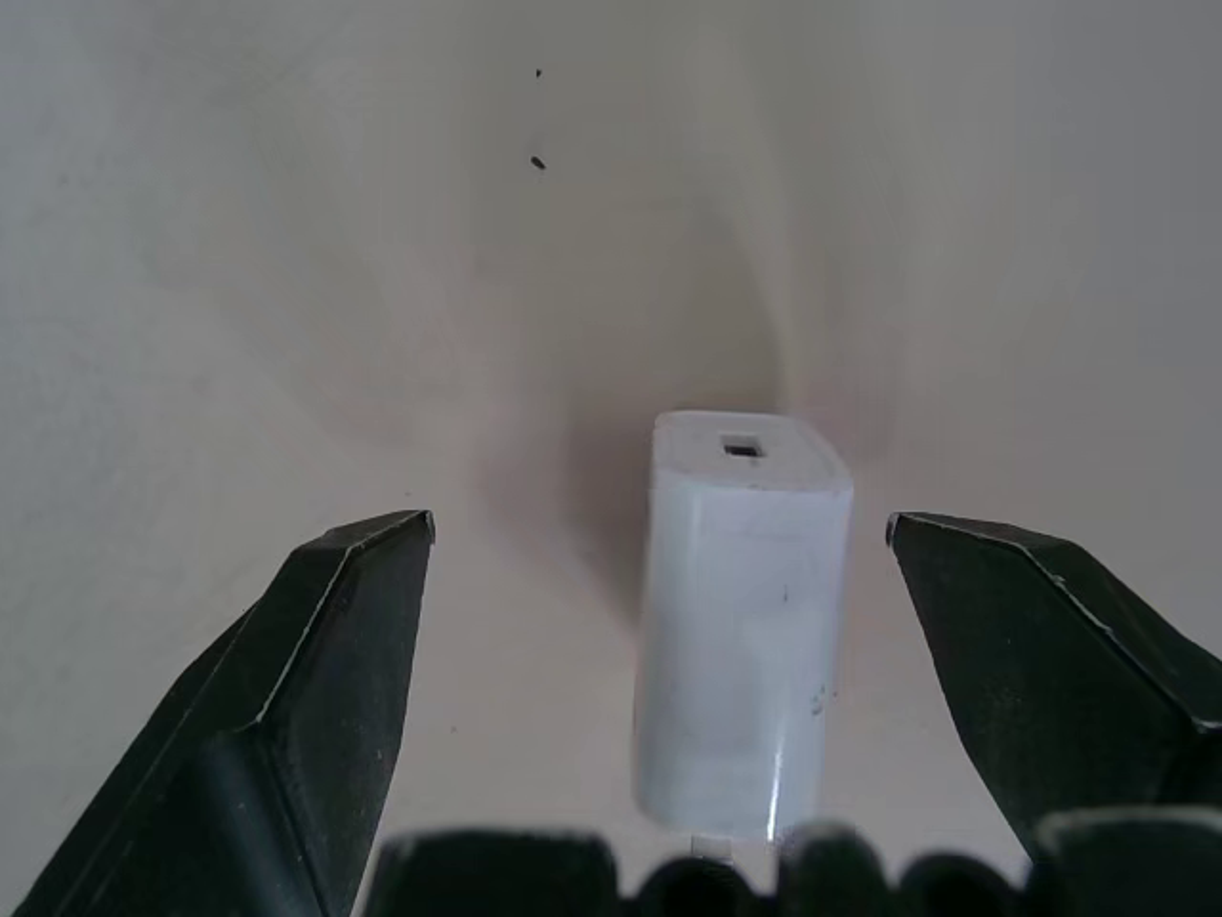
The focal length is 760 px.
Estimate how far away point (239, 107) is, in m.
0.108
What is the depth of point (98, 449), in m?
0.123
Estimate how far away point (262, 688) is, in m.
0.061
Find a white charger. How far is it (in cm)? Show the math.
Position in the image: (741, 623)
Edges: (641, 619), (839, 633)
Size in the image = √((839 − 641)² + (633 − 619)²) = 198 px
Physical size ≈ 2.5 cm
Distance from the camera = focal length × physical size / size in the image = 760 × 2.5 / 198 = 9.6 cm
